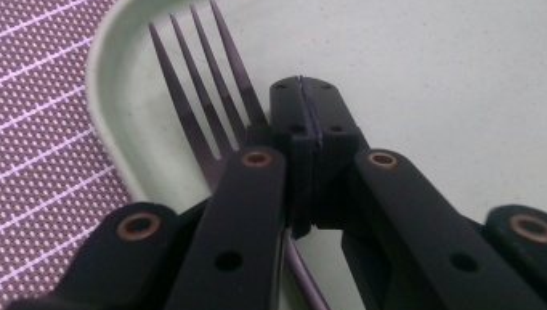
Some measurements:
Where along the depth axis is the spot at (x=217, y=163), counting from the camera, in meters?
0.097

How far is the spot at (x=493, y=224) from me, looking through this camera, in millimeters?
64

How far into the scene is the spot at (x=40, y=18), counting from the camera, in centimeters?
10.0

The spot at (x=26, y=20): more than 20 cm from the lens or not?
No.

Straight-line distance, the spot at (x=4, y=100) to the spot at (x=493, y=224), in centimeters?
12.3

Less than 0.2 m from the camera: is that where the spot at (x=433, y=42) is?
Yes.

